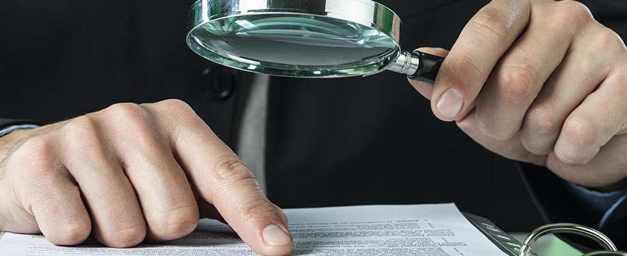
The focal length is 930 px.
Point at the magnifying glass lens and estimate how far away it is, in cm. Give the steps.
Pixel: (293, 44)
Edges: (190, 38), (397, 52)
Span in pixels = √((397 − 190)² + (52 − 38)²) = 207 px
Real span ≈ 9.8 cm
Distance from the camera = focal length × real span / span in pixels = 930 × 9.8 / 207 = 44.0 cm
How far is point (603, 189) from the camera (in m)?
0.60
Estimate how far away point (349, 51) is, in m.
0.44
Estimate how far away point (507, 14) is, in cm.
48.6
